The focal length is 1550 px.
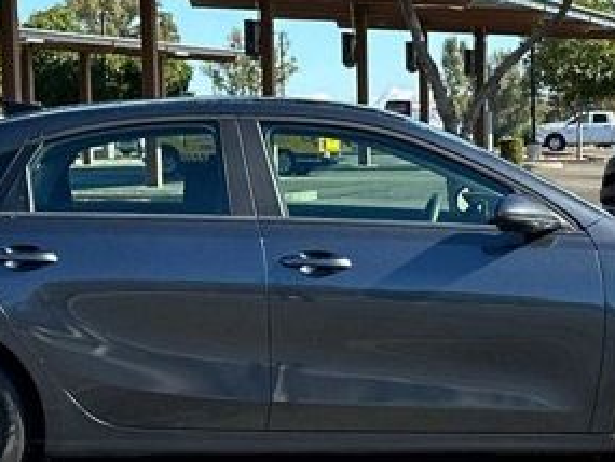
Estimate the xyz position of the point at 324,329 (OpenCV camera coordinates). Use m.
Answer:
(0.07, 0.40, 6.22)

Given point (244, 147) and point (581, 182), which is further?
point (581, 182)

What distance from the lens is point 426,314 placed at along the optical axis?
20.4 ft

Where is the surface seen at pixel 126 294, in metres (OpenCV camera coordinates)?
(-0.73, 0.26, 6.22)

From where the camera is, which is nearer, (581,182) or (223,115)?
(223,115)

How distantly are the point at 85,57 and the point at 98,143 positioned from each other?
41.1m

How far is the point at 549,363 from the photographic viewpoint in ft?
20.5

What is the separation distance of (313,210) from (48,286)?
3.72ft

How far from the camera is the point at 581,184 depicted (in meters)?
35.1

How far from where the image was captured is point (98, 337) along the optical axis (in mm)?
6227

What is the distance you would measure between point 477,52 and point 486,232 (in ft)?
128

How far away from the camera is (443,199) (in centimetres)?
644

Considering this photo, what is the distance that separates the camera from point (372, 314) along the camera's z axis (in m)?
6.22

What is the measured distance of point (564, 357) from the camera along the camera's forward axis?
6261 mm

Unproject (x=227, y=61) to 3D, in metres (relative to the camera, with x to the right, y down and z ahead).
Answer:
(-2.93, -6.21, 57.00)

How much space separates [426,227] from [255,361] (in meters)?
0.89

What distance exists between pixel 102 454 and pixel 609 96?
72.3 metres

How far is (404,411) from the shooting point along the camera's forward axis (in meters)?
6.24

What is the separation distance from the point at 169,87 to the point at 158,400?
64771 millimetres

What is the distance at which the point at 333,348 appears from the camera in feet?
20.4
